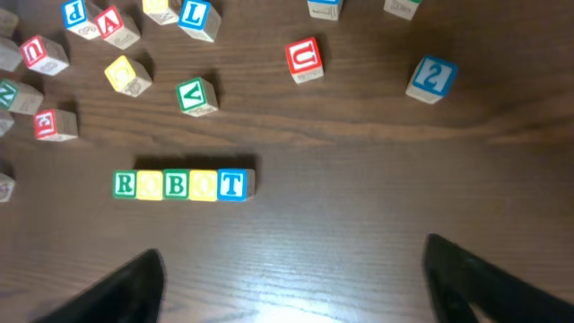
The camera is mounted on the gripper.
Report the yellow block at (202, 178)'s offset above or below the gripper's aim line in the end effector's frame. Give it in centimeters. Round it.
7 cm down
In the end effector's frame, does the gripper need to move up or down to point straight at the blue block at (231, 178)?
down
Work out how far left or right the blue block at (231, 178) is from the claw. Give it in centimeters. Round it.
5 cm to the left
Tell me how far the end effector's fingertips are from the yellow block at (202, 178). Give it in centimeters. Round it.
21 cm
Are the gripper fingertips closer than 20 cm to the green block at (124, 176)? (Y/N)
N
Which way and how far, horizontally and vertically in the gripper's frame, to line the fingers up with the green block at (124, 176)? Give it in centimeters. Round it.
17 cm to the left, then 7 cm down
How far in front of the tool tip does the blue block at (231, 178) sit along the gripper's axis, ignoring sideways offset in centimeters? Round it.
18 cm
